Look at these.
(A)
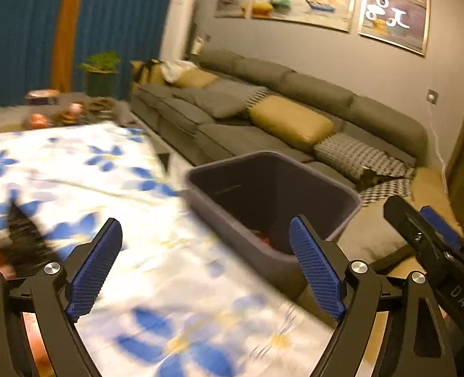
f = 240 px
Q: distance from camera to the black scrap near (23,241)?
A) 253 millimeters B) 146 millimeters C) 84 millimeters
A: B)
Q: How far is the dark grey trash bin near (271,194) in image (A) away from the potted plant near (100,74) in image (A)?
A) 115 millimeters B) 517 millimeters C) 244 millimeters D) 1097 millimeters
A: D)
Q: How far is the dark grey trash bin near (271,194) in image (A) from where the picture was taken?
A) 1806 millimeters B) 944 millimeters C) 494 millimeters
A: C)
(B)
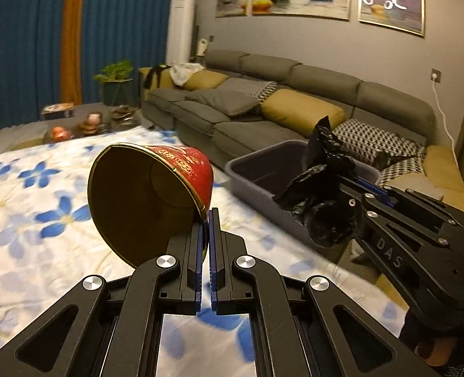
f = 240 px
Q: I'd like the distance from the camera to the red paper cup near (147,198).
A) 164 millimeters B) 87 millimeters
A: A)
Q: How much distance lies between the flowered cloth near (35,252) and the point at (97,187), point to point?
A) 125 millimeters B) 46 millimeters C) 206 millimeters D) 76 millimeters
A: C)
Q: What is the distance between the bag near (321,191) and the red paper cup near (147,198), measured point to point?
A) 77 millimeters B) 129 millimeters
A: B)
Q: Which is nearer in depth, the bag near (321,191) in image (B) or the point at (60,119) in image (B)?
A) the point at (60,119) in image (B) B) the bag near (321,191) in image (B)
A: B)
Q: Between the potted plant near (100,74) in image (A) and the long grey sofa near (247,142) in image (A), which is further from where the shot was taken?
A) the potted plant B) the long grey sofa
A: B)
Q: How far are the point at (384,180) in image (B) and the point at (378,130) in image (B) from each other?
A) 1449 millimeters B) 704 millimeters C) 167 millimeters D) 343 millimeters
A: B)
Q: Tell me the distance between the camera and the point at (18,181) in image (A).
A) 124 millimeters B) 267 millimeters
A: B)
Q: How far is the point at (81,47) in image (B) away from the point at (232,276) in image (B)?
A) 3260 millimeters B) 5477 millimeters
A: A)
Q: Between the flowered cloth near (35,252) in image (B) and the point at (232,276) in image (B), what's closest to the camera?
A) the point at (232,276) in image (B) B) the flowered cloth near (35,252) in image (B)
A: A)
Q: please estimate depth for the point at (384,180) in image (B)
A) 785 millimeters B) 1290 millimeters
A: A)
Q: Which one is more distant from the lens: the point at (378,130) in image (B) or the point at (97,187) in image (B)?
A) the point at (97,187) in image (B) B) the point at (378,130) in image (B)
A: B)
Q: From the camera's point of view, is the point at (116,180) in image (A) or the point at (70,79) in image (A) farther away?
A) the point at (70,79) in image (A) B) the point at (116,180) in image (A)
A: A)
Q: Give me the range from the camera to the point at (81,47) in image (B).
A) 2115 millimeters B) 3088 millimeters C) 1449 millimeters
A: A)
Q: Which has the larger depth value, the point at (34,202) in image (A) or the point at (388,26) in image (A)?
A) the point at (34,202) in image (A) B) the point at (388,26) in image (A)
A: B)
